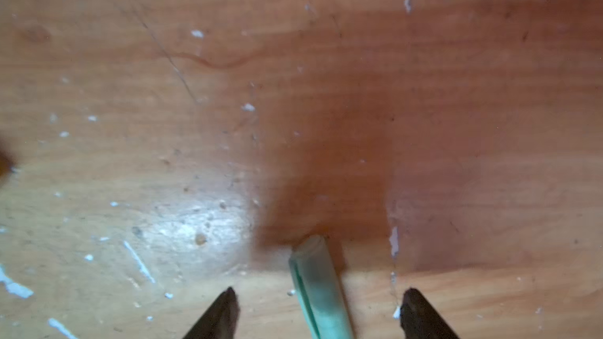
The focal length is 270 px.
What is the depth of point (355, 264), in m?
0.111
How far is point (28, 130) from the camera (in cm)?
9.6
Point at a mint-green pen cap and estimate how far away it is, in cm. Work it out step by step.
Pixel: (325, 312)
Endpoints: (303, 315), (344, 302)
Apparent size = √((344 − 303)² + (315 − 302)²) = 43 px
Actual size ≈ 1.8 cm
Depth = focal length × actual size ÷ apparent size = 270 × 1.8 ÷ 43 = 11.3 cm
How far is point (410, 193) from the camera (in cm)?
10.3
